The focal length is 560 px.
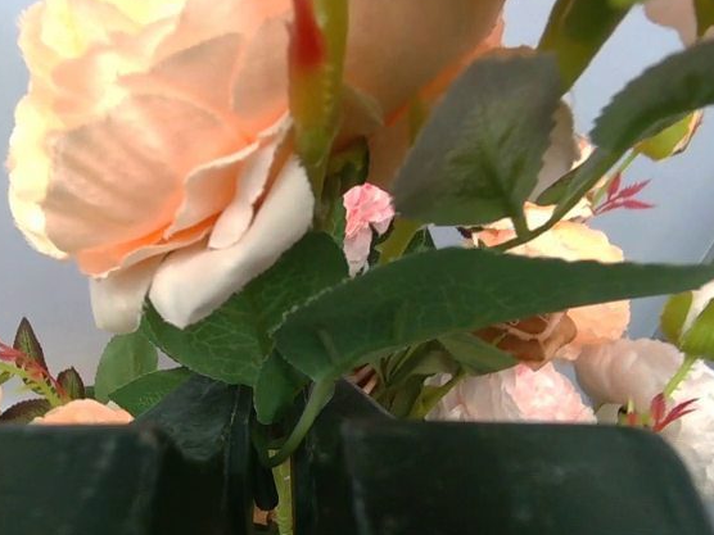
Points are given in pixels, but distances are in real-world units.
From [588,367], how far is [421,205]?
21.0 cm

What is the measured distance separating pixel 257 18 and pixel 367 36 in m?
0.014

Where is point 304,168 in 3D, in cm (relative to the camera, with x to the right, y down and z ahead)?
(-0.7, -1.3, 7.4)

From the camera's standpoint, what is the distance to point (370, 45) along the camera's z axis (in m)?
0.072

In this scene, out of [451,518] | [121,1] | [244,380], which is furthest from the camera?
[244,380]

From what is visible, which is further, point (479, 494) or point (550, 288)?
point (550, 288)

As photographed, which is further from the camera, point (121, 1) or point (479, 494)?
point (121, 1)

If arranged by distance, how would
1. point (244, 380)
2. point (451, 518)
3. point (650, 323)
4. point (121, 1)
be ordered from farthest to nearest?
1. point (650, 323)
2. point (244, 380)
3. point (121, 1)
4. point (451, 518)

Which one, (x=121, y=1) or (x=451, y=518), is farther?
(x=121, y=1)

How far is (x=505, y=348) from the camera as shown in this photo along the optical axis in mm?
212

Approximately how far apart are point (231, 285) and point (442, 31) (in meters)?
0.044

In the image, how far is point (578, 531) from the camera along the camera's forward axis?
1.27 inches

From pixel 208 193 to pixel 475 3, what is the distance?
0.044 meters

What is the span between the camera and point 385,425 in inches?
1.39

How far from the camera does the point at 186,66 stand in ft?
0.214

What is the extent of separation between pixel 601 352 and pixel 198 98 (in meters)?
0.243

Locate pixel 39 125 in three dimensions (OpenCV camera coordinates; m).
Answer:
(-0.041, -0.019, 0.068)

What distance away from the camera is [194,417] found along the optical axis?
0.080 m

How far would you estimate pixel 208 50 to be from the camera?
0.065 m

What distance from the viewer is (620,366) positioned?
255 mm

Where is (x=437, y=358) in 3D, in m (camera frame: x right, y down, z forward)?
(0.030, 0.035, 0.221)

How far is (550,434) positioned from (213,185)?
50mm

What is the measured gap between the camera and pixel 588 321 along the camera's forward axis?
245 millimetres
